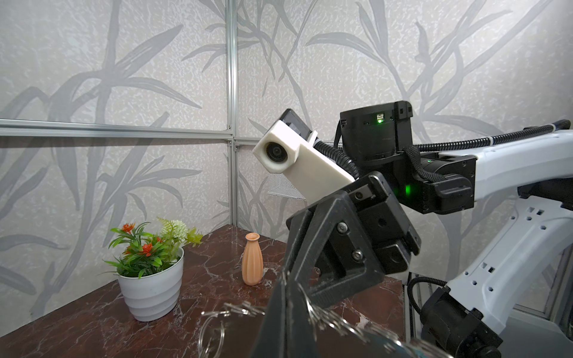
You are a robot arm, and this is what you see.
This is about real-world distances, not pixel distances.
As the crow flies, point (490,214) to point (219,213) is 91.8 cm.
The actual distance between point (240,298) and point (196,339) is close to 12.6 cm.
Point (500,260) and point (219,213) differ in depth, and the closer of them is point (500,260).
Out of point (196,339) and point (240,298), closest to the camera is point (196,339).
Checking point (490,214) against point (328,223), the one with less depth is point (328,223).
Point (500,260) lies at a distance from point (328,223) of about 33.8 cm.
